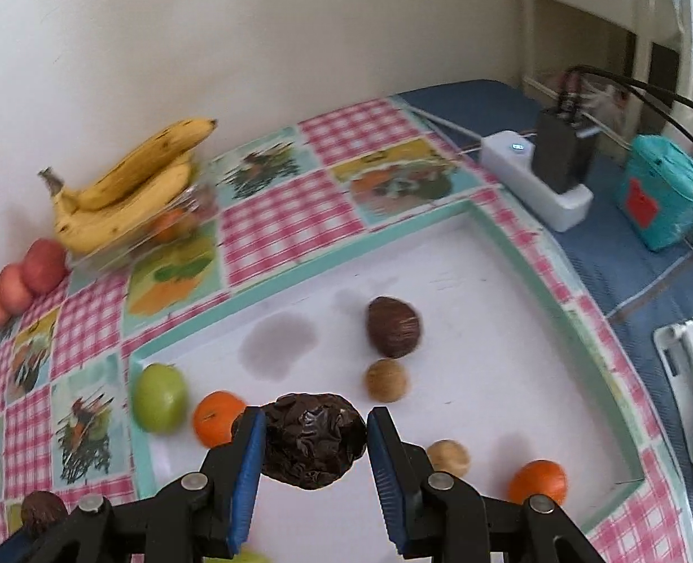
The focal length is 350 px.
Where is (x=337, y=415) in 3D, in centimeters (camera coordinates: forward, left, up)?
(11.4, 0.3, -4.6)

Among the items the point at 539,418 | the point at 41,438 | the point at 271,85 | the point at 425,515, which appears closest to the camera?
the point at 425,515

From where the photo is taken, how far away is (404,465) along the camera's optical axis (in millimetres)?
79

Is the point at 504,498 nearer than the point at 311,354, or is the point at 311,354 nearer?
the point at 504,498

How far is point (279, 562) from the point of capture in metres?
0.153

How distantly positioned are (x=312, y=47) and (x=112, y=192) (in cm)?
29.6

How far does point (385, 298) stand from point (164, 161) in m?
0.267

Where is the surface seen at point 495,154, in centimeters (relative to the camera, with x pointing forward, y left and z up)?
(29.4, -14.3, 12.4)

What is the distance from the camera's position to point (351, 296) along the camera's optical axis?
25.0 cm

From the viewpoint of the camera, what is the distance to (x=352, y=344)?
0.229 metres

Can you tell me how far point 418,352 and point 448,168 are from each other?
191 mm

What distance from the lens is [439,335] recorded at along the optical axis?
221mm

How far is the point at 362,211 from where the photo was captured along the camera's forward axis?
29.4 cm

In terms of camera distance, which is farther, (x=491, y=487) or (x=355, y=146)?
(x=355, y=146)

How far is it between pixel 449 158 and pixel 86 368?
1.393ft

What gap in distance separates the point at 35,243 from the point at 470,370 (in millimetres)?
544

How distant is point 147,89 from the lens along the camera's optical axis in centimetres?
33.0

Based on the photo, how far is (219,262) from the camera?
0.297 metres

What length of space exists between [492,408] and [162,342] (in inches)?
9.34

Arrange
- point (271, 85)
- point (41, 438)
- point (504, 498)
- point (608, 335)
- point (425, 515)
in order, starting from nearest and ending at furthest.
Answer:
point (425, 515)
point (504, 498)
point (608, 335)
point (41, 438)
point (271, 85)

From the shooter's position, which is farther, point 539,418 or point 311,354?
point 311,354

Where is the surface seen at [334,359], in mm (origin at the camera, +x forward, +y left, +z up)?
(225, 8, -51)

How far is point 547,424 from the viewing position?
174 mm
